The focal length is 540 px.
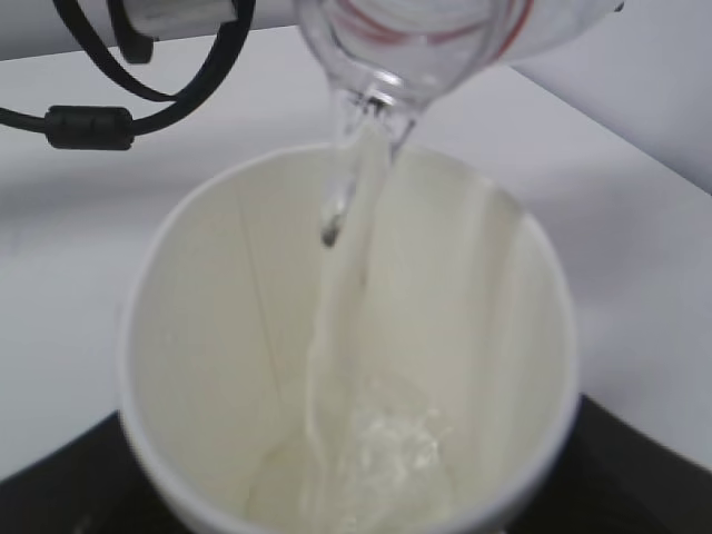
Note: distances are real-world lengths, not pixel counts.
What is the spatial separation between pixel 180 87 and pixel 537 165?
1.125 ft

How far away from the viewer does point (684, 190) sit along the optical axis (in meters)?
0.380

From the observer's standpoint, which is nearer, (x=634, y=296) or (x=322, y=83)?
(x=634, y=296)

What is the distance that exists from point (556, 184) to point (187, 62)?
40.7cm

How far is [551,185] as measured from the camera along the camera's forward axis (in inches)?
15.21

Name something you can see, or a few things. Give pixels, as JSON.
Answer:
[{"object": "cup", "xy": [201, 335]}]

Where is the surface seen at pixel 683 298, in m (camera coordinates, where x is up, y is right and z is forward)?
(-0.028, 0.175, 0.297)

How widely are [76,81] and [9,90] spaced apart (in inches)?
2.36

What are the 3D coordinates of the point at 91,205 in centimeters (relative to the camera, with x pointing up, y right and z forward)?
(2.9, -18.2, 37.5)

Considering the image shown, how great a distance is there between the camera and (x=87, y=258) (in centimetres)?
33.1

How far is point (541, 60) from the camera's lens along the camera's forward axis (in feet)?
1.708

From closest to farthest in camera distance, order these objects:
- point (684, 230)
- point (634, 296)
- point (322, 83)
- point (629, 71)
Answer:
point (634, 296) < point (684, 230) < point (629, 71) < point (322, 83)

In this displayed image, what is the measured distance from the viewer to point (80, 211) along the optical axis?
14.55 inches

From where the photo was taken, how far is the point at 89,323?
0.947 feet

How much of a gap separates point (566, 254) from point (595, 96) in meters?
0.208

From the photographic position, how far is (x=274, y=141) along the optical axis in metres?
0.445

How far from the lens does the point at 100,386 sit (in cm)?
25.6

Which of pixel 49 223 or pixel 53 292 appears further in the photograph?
pixel 49 223
